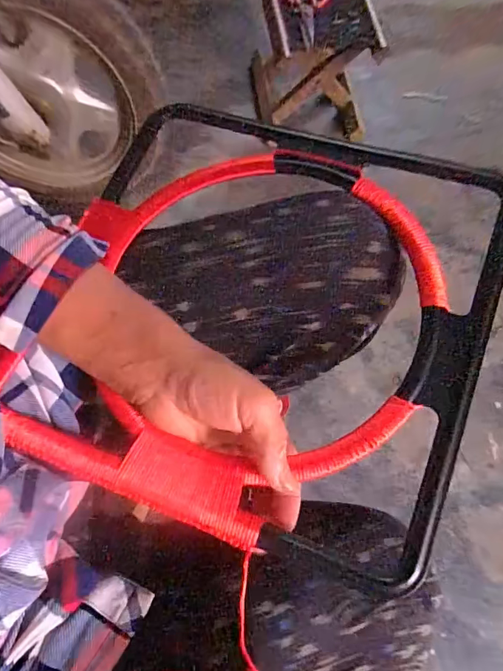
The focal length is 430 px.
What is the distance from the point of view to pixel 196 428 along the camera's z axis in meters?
0.29

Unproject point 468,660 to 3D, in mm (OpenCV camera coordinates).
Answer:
(312, 471, 589)

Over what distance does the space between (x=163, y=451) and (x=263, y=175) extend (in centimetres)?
24.6

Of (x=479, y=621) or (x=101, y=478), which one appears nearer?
(x=101, y=478)

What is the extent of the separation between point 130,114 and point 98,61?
9.5 centimetres

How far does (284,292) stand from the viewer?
13.06 inches

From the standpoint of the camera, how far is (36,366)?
0.32 m

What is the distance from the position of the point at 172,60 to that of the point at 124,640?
0.76 metres

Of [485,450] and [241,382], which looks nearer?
[241,382]

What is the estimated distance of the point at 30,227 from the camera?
28.7 centimetres

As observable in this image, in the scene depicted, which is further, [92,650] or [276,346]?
[276,346]

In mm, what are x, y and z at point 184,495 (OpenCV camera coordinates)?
(-45, 108, 278)

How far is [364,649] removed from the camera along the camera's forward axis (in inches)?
11.29

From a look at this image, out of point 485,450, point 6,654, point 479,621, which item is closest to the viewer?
point 6,654

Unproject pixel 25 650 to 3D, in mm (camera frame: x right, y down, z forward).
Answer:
(-137, 191, 238)

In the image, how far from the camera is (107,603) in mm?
267

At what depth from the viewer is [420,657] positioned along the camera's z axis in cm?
31.2

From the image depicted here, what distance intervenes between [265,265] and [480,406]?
1.973 feet

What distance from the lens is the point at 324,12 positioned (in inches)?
32.96

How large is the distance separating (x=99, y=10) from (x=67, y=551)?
672 millimetres

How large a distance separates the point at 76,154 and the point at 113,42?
226mm

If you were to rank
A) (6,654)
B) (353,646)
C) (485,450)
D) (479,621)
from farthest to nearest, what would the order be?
(485,450), (479,621), (353,646), (6,654)

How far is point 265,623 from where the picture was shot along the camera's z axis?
0.27 metres
